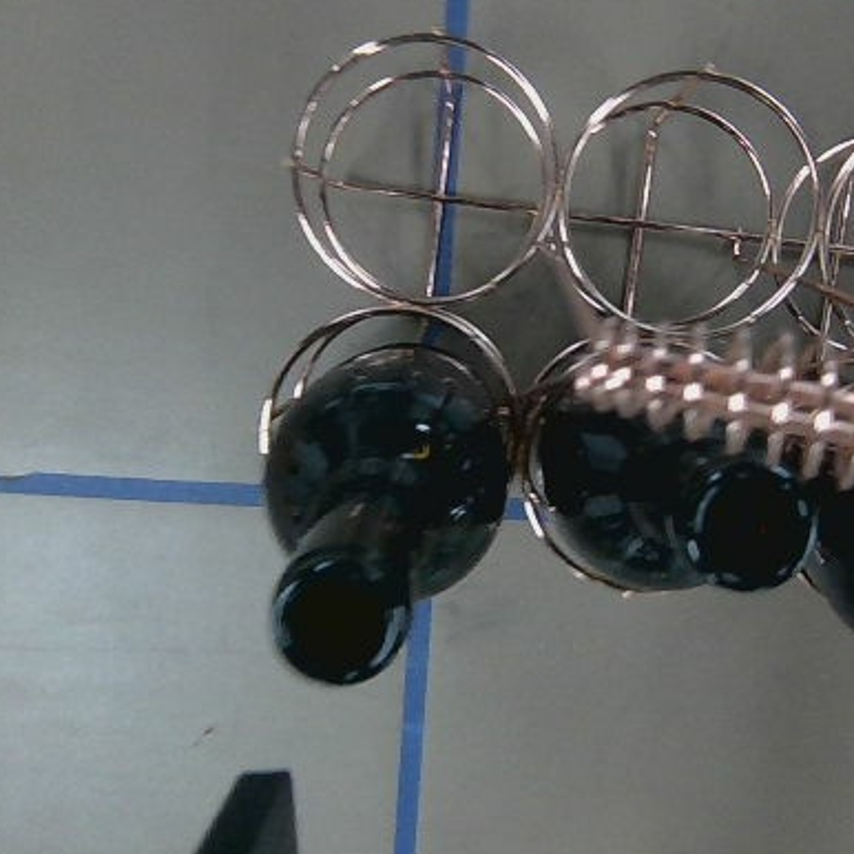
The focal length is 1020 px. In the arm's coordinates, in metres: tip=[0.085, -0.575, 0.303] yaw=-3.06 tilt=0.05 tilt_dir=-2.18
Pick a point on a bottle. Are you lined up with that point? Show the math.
Bottle: pixel (390, 454)
Where the gripper would land: (533, 504)
Error right in the image ≈ -0.044 m
Error up in the image ≈ 0.042 m
Image right, in the arm's axes = (cos(yaw), sin(yaw)) = (cos(-3.06), sin(-3.06)) = (-0.997, -0.082)
Image up, in the arm's axes = (-sin(yaw), cos(yaw)) = (0.082, -0.997)
Move = error right · image right + error up · image up = -0.044 · (-0.997, -0.082) + 0.042 · (0.082, -0.997) = (0.047, -0.038) m
Target = tip + move = (0.085, -0.575) + (0.047, -0.038) = (0.132, -0.613) m
Length of the move = √(0.047² + (-0.038)²) = 0.060 m
Lined up (within 0.02 m)? 0.060 ≥ 0.02, so no
